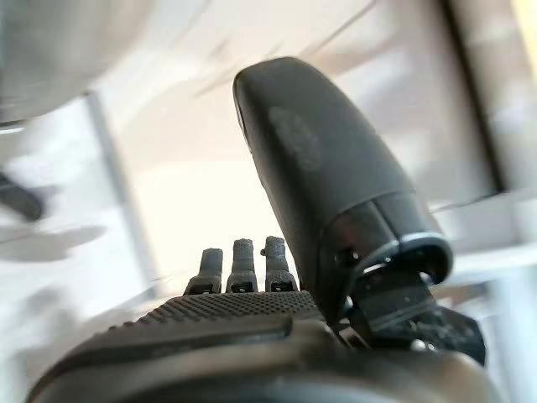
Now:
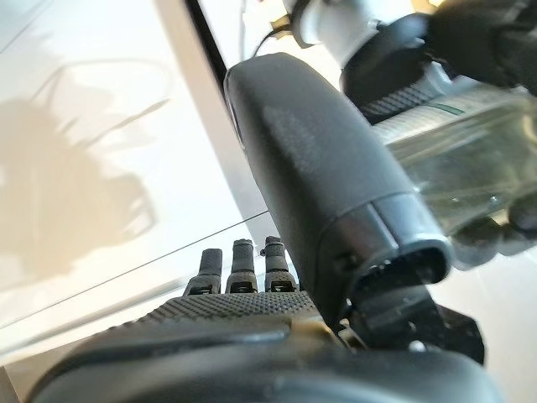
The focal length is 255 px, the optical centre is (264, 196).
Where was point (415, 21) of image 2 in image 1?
out of view
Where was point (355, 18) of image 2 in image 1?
out of view
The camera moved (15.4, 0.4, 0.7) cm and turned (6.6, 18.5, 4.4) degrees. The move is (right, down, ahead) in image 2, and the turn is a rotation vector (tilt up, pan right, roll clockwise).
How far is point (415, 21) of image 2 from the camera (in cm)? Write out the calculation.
Match in image 1: out of view, so can't triangulate
Estimated depth ~ 13.7 cm
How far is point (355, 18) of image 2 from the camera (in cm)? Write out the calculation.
Match in image 1: out of view, so can't triangulate
Estimated depth ~ 15.2 cm
